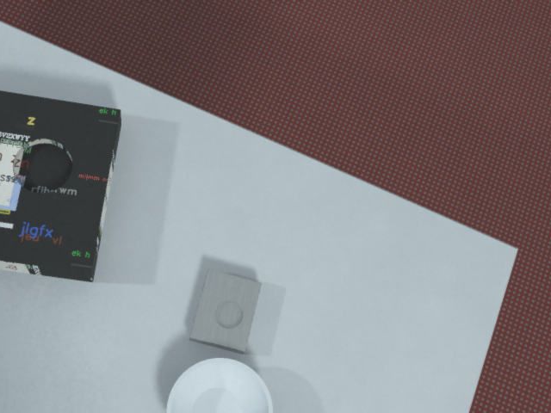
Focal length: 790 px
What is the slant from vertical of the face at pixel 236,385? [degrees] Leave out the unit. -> 48
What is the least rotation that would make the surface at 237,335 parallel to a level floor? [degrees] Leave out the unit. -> 0
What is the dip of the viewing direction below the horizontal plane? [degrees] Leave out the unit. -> 69
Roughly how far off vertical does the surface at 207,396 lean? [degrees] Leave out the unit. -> 90
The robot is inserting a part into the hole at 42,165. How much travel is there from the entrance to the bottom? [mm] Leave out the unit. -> 9
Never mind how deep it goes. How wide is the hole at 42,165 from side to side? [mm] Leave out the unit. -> 50
